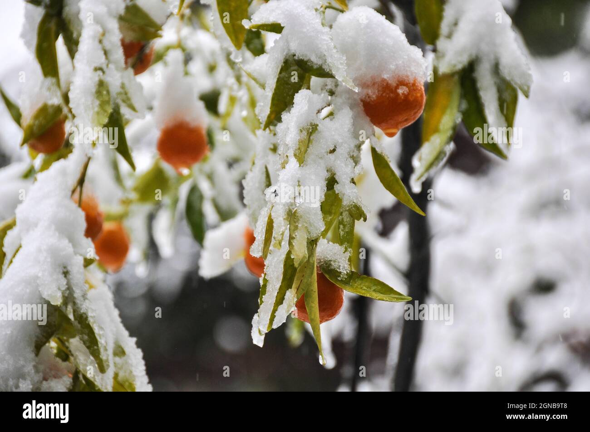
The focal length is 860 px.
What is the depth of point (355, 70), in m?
0.71
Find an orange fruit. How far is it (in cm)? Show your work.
Pixel: (393, 103)
Edge pixels: (363, 109), (425, 96)
Size in the image = √((425 - 363)² + (109 - 96)²) = 63 px
True size ≈ 5.2 cm
Depth = focal length · true size / size in the image = 860 · 5.2 / 63 = 71.0 cm
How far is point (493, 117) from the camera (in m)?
0.78
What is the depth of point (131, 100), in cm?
81.8
